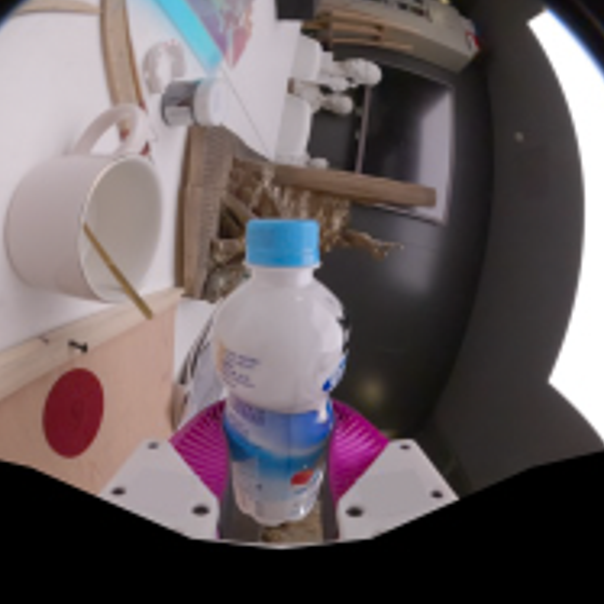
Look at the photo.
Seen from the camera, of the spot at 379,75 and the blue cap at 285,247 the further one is the spot at 379,75.
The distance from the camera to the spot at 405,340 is 2.63 m.
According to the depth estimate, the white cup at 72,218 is 0.09 m from the camera.
